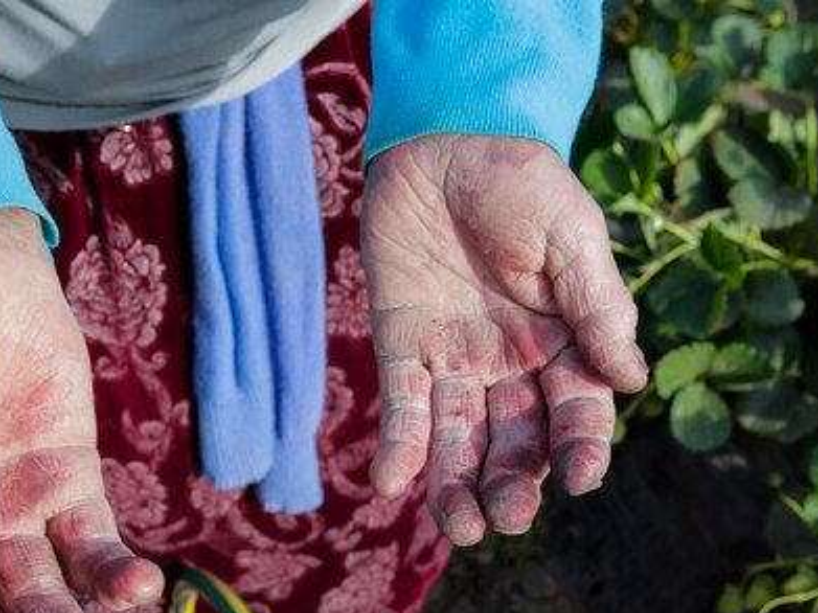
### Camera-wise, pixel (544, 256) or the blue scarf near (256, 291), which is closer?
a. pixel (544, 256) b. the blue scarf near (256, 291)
a

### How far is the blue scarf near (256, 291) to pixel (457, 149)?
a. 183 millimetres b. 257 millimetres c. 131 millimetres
a

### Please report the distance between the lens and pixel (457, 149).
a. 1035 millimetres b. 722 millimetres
a

